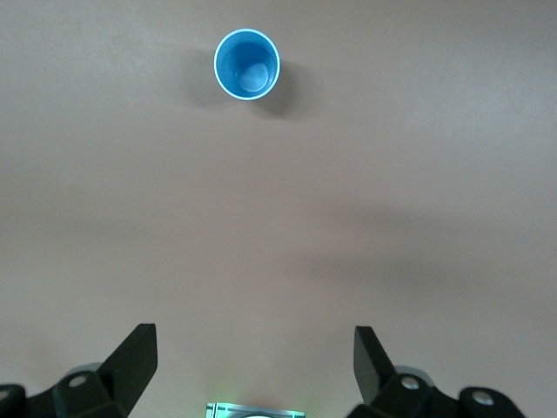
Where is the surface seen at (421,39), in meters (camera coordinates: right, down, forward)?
(0.207, -0.251, 0.490)

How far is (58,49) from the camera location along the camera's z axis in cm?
48.1

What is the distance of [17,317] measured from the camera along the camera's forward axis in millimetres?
597

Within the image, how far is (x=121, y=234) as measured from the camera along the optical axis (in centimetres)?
56.0

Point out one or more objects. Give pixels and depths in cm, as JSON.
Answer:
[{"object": "cup", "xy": [248, 65], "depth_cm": 49.5}]

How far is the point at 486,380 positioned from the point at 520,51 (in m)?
0.595

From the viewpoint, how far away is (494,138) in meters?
0.531

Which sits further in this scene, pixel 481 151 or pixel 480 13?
pixel 481 151

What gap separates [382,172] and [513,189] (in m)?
0.224

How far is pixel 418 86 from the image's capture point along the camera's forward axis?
50.7 centimetres

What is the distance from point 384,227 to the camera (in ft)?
1.860

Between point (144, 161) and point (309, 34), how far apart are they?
315 millimetres

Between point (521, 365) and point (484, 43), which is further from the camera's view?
point (521, 365)

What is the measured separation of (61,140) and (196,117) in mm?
213

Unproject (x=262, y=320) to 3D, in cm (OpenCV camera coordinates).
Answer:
(-3.3, 20.0, 61.0)

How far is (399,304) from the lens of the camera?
23.89 inches

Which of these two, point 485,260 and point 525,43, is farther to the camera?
point 485,260

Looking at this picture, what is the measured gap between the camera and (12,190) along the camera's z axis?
21.06 inches
